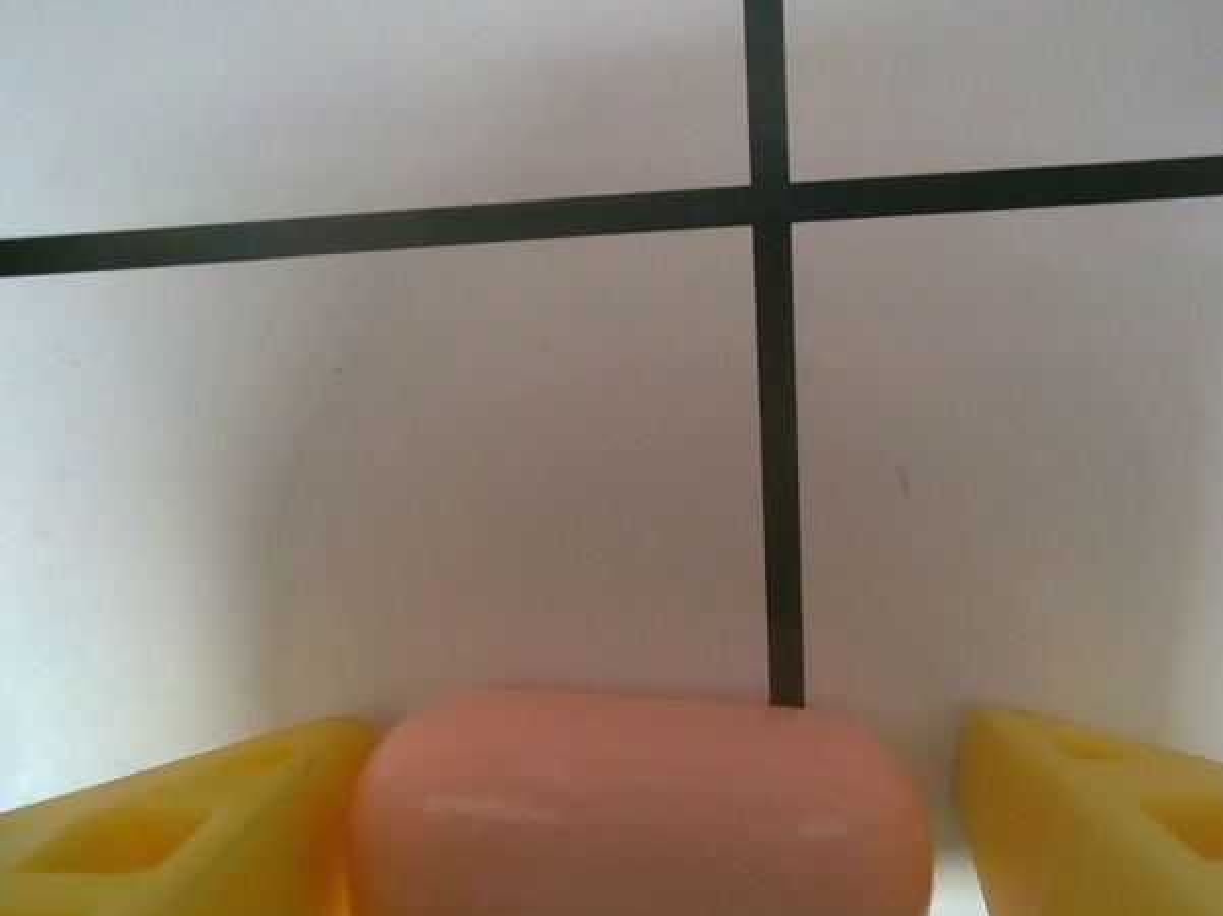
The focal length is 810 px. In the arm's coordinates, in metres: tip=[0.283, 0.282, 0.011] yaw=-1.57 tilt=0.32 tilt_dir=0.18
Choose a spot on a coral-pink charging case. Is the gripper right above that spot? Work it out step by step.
Coral-pink charging case: at (642, 815)
Going straight down, the gripper lands at: (668, 755)
Gap right in the picture ≈ -0.002 m
Gap up in the picture ≈ 0.003 m
Picture right, in the arm's axes = (cos(yaw), sin(yaw)) = (cos(-1.57), sin(-1.57)) = (0.001, -1.000)
Picture up, in the arm's axes = (-sin(yaw), cos(yaw)) = (1.000, 0.001)
Move = gap right · picture right + gap up · picture up = -0.002 · (0.001, -1.000) + 0.003 · (1.000, 0.001) = (0.003, 0.002) m
New position = tip + move = (0.283, 0.282) + (0.003, 0.002) = (0.286, 0.284) m
Length of the move = √(0.003² + 0.002²) = 0.004 m
Lined up (within 0.02 m)? 0.004 < 0.02, so yes
